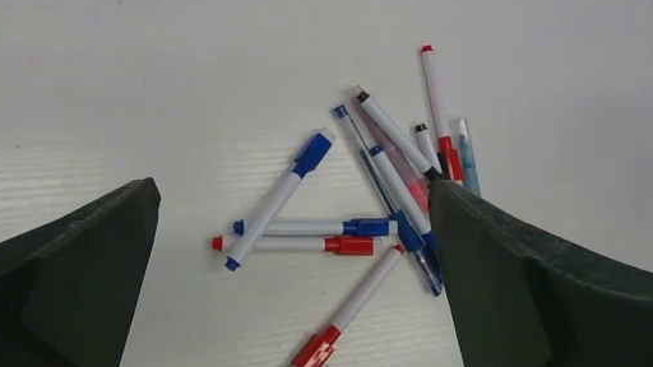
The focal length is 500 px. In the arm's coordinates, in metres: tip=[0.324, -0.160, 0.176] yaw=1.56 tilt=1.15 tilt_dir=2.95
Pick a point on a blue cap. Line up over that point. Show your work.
Blue cap: at (318, 145)
Going straight down, the gripper lands at: (201, 219)
Offset right in the image ≈ 0.071 m
Offset up in the image ≈ 0.048 m
Image right, in the arm's axes = (cos(yaw), sin(yaw)) = (cos(1.56), sin(1.56)) = (0.011, 1.000)
Image up, in the arm's axes = (-sin(yaw), cos(yaw)) = (-1.000, 0.011)
Move = offset right · image right + offset up · image up = 0.071 · (0.011, 1.000) + 0.048 · (-1.000, 0.011) = (-0.047, 0.072) m
New position = tip + move = (0.324, -0.160) + (-0.047, 0.072) = (0.277, -0.088) m
Distance to move = √((-0.047)² + 0.072²) = 0.086 m
Lined up already (within 0.02 m)? 0.086 ≥ 0.02, so no
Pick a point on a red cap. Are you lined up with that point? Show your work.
Red cap: at (347, 245)
Going straight down, the gripper lands at: (201, 219)
Offset right in the image ≈ 0.093 m
Offset up in the image ≈ -0.016 m
Image right, in the arm's axes = (cos(yaw), sin(yaw)) = (cos(1.56), sin(1.56)) = (0.011, 1.000)
Image up, in the arm's axes = (-sin(yaw), cos(yaw)) = (-1.000, 0.011)
Move = offset right · image right + offset up · image up = 0.093 · (0.011, 1.000) + (-0.016) · (-1.000, 0.011) = (0.017, 0.093) m
New position = tip + move = (0.324, -0.160) + (0.017, 0.093) = (0.341, -0.067) m
Distance to move = √(0.017² + 0.093²) = 0.095 m
Lined up (within 0.02 m)? 0.095 ≥ 0.02, so no
